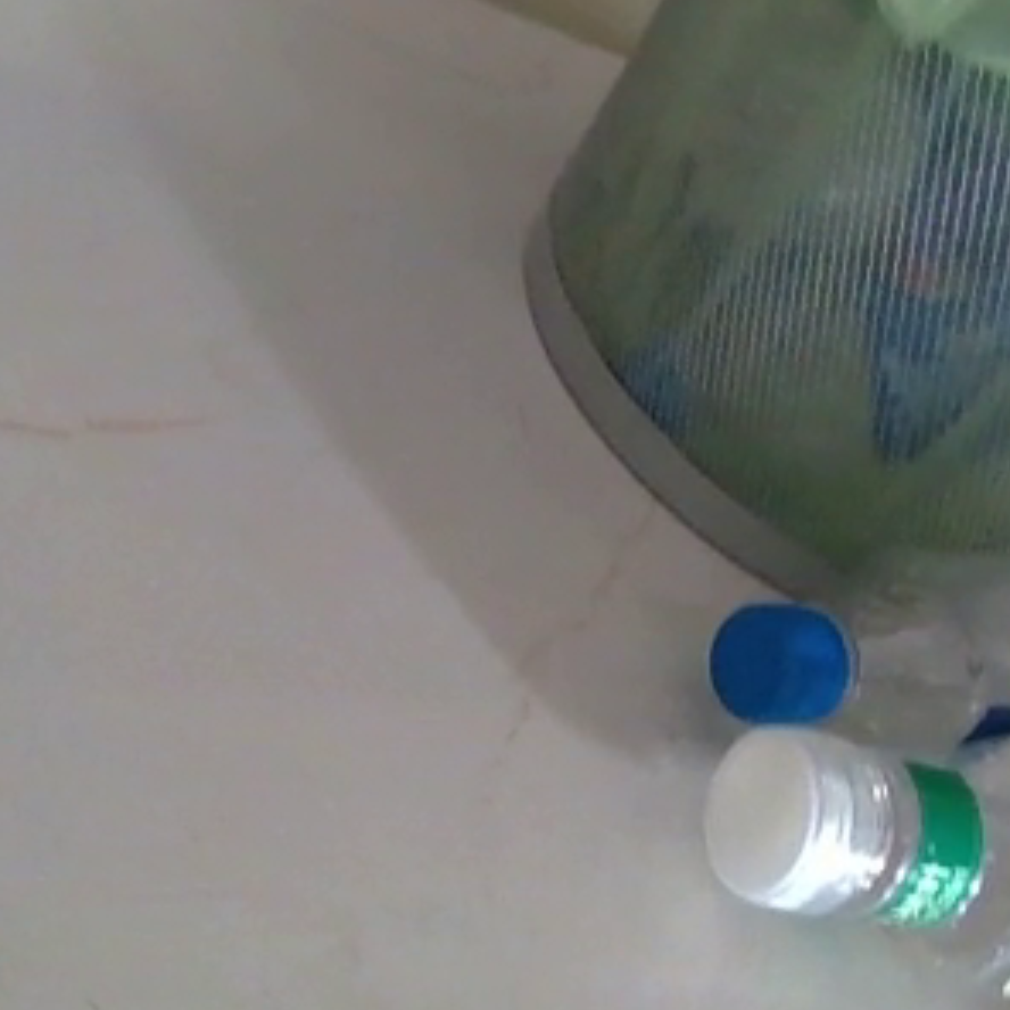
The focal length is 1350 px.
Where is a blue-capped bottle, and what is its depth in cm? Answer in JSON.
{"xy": [957, 650], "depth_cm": 33.9}
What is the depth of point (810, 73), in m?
0.327
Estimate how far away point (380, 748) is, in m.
0.296
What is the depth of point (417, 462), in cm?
36.1
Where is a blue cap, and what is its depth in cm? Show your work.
Position in the image: (783, 656)
Endpoints: (711, 663), (851, 663)
Apparent size = 851 − 711 = 140 px
Actual size ≈ 3.4 cm
Distance from the camera = focal length × actual size / apparent size = 1350 × 3.4 / 140 = 32.8 cm
